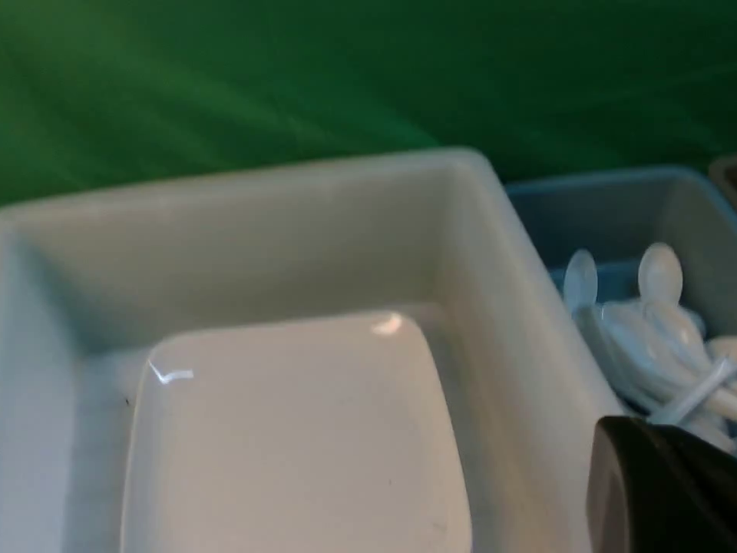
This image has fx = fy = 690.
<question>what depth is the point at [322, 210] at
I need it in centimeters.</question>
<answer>It's 57.4cm away.</answer>
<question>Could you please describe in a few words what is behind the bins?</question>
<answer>A plain green backdrop</answer>
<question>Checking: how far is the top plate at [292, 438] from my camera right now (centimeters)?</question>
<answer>The depth is 53.5cm.</answer>
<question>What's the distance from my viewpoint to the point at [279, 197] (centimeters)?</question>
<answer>About 55.8cm from the camera.</answer>
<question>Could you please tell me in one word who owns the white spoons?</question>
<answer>Unknown</answer>
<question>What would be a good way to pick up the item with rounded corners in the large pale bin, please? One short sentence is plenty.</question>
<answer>Please grip it gently by one edge and lift it slowly, keeping clear of the bin's walls.</answer>
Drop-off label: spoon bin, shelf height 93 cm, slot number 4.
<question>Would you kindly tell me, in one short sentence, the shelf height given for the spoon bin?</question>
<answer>The shelf height given for the spoon bin is 93 cm.</answer>
